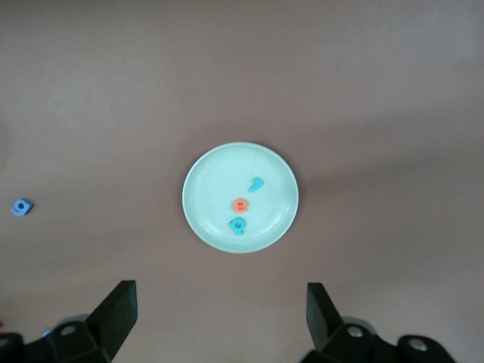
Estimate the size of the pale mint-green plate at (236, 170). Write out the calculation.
True size ≈ 19.8 cm
Edges: (182, 197), (298, 197)
Apparent size = 298 - 182 = 116 px
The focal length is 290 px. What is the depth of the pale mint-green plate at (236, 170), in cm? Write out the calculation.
Depth = focal length × true size / apparent size = 290 × 19.8 / 116 = 49.5 cm
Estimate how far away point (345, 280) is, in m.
0.571
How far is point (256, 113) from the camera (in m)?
0.485
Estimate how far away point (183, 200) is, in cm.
49.8
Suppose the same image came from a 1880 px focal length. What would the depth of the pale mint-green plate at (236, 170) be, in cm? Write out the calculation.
Depth = focal length × true size / apparent size = 1880 × 19.8 / 116 = 320.9 cm
